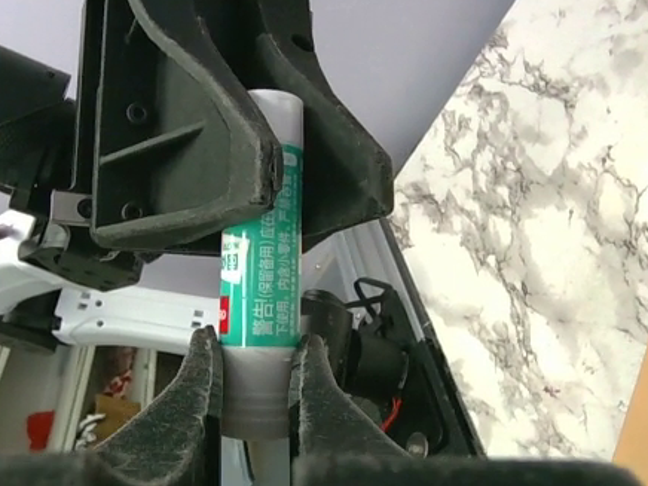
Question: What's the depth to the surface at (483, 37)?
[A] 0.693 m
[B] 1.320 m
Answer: A

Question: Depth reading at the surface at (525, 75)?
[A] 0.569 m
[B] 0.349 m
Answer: A

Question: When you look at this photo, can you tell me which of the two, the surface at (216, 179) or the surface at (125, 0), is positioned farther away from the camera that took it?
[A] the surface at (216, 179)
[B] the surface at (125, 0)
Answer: B

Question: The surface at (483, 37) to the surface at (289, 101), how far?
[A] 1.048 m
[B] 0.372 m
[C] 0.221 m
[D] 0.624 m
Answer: D

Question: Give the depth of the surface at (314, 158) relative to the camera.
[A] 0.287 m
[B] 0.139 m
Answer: B

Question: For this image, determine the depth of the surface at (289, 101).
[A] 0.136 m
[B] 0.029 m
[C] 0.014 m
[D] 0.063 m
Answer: A

